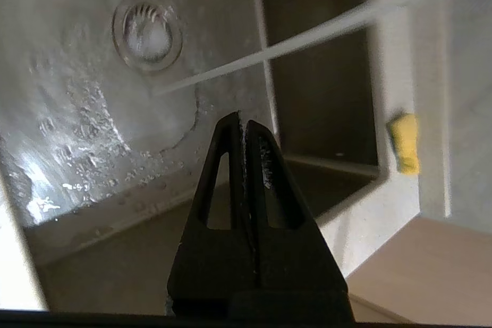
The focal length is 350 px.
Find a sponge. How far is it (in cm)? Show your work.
Location: (405, 124)
Opposite edges: (402, 114), (406, 174)
Size in pixels = √((406 - 402)² + (174 - 114)²) = 60 px
Physical size ≈ 9.7 cm
Depth = focal length × physical size / size in pixels = 350 × 9.7 / 60 = 56.6 cm
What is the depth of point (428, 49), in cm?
55.8
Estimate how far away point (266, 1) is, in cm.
65.6
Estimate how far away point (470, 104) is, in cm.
54.6
